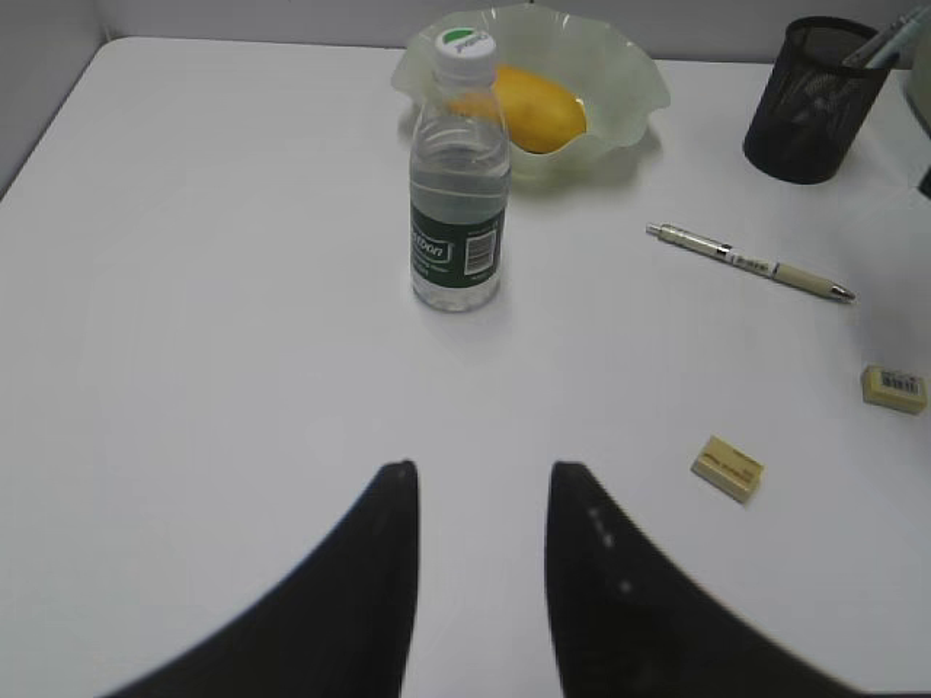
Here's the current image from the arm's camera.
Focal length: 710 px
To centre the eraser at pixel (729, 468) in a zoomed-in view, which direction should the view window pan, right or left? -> right
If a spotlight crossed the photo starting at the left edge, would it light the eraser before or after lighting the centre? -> after
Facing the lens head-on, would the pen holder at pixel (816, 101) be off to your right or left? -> left
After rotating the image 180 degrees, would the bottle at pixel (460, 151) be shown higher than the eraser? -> no
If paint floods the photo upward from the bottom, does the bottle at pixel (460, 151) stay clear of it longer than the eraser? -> yes
